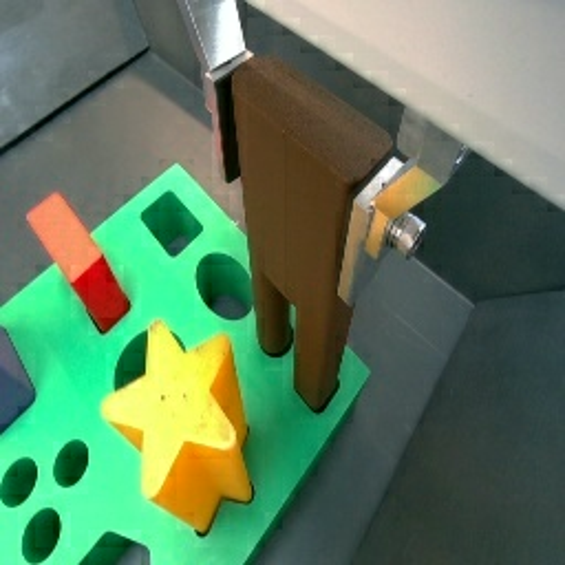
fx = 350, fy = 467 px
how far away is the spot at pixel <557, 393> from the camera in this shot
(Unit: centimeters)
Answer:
21.7 centimetres
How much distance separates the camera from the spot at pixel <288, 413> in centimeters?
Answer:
23.3 centimetres
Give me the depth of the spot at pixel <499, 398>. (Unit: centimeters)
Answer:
24.1 centimetres
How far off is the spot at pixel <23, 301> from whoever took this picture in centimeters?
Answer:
26.8 centimetres
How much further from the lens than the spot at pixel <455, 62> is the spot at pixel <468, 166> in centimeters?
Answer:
21.1 centimetres
